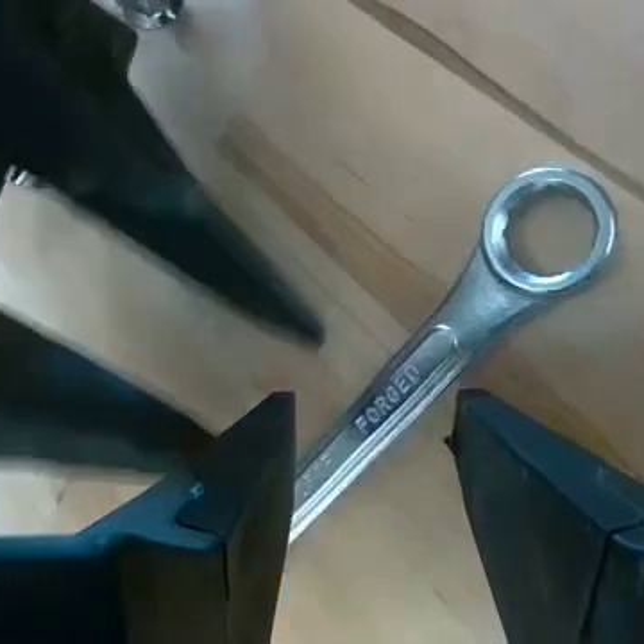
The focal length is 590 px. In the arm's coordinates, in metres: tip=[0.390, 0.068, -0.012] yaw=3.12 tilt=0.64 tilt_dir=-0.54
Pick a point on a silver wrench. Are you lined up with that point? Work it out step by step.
Silver wrench: pixel (394, 398)
Going straight down, the gripper lands at: (401, 417)
Error right in the image: about -0.001 m
Error up in the image: about 0.004 m
Image right, in the arm's axes = (cos(yaw), sin(yaw)) = (cos(3.12), sin(3.12)) = (-1.000, 0.022)
Image up, in the arm's axes = (-sin(yaw), cos(yaw)) = (-0.022, -1.000)
Move = error right * image right + error up * image up = -0.001 * (-1.000, 0.022) + 0.004 * (-0.022, -1.000) = (0.001, -0.004) m
Target = tip + move = (0.390, 0.068) + (0.001, -0.004) = (0.391, 0.064) m
Length of the move = sqrt(0.001^2 + (-0.004)^2) = 0.004 m
Lined up (within 0.02 m)? 0.004 < 0.02, so yes
